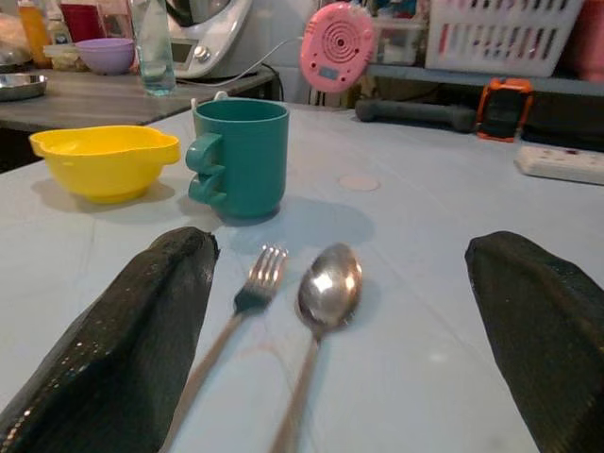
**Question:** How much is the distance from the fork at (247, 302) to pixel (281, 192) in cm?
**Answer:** 12.9

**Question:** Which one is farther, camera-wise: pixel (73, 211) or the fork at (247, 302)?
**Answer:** pixel (73, 211)

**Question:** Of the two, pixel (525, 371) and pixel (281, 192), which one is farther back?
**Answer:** pixel (281, 192)

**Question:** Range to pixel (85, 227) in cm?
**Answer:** 33.2

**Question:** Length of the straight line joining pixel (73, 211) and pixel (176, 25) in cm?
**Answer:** 76.7

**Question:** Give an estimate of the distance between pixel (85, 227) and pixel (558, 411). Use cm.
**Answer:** 35.4

